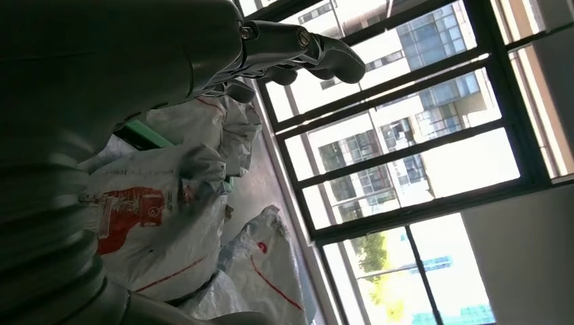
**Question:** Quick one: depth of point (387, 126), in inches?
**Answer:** That's 88.7 in.

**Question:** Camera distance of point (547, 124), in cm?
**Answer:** Close to 189.3 cm.

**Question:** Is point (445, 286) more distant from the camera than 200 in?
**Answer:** No

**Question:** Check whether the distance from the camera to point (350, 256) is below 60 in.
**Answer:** No

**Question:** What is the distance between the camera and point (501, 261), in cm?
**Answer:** Somewhere near 215.3 cm.

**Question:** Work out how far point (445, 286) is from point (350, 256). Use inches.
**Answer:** Estimated: 30.0 in.

